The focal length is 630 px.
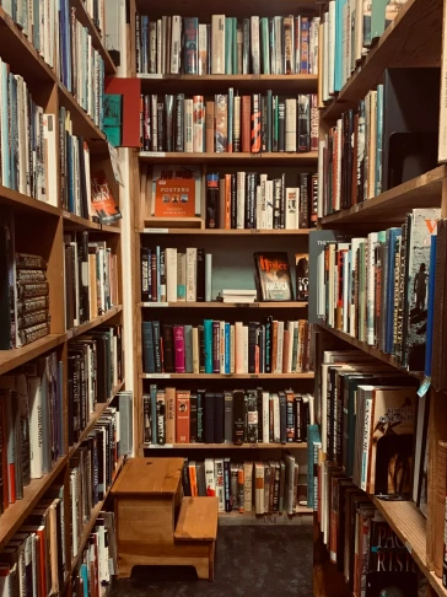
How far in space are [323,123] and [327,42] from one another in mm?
282

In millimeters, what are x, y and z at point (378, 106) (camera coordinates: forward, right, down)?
(1603, 379, -466)

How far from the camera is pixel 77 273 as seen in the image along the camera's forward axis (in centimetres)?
212

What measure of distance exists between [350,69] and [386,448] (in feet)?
3.56

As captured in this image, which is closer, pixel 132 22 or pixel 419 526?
pixel 419 526

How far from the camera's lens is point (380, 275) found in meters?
1.53

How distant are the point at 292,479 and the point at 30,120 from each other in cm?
228

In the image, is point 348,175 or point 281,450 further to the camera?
point 281,450

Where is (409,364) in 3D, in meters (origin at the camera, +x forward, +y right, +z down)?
(1.22, 0.36, 0.13)

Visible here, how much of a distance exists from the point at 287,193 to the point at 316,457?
148 cm

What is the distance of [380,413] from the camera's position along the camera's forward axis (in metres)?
1.57

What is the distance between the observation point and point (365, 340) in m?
1.63

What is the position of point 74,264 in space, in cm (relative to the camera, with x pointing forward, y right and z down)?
(206, -48, -11)

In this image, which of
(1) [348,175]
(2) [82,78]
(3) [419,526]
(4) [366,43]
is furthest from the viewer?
(2) [82,78]

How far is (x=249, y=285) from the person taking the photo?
3.56m

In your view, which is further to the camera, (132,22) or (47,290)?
(132,22)

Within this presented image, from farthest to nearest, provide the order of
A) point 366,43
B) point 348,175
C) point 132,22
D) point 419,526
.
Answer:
1. point 132,22
2. point 348,175
3. point 366,43
4. point 419,526

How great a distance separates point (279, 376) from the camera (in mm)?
3195

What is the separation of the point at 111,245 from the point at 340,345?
1.23 metres

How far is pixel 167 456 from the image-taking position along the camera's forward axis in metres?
3.45

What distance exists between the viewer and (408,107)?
5.07 ft

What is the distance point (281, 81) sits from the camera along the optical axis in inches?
128

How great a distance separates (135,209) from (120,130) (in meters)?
0.49
